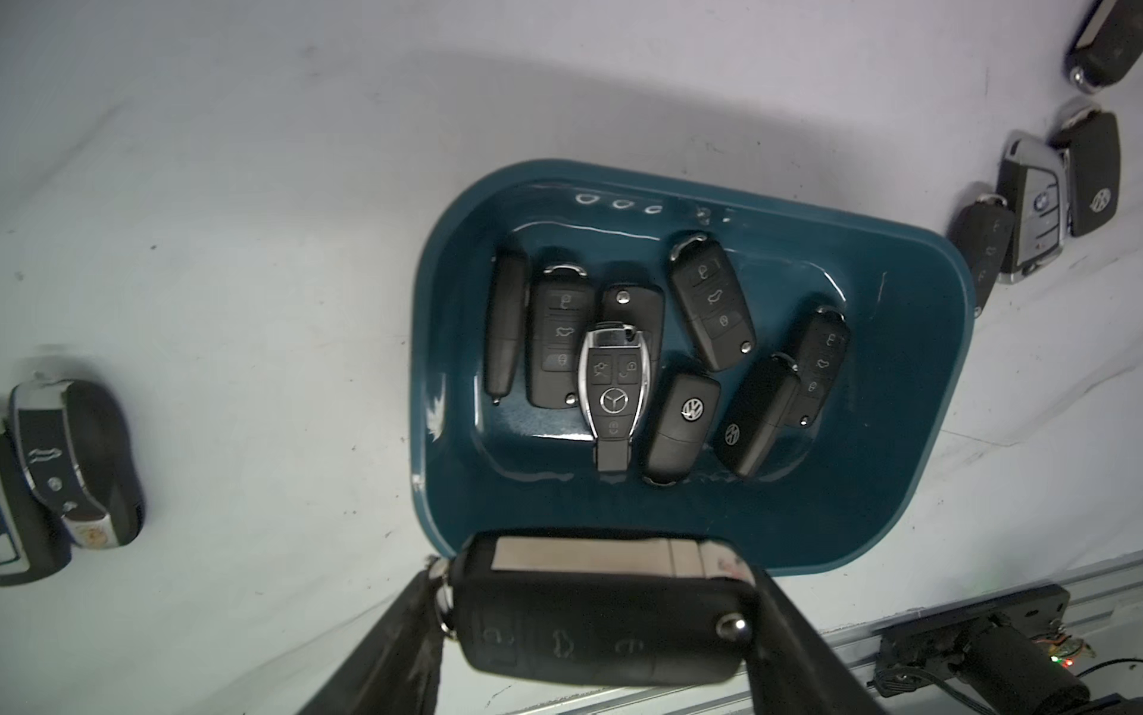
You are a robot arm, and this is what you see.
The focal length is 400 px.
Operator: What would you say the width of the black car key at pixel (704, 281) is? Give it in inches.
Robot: ~1.2 in.
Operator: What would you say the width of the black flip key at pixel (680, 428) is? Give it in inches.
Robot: ~1.3 in.
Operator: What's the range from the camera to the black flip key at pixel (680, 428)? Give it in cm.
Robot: ~21.9 cm.
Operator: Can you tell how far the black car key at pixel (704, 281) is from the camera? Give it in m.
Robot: ~0.196 m.
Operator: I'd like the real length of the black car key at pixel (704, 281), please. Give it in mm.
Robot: ~67 mm.
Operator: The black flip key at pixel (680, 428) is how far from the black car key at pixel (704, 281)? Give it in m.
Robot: ~0.074 m.
